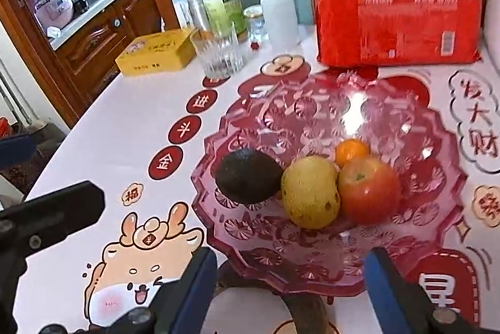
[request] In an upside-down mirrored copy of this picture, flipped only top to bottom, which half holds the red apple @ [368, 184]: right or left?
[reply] Right
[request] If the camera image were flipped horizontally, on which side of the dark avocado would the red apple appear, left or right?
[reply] Left
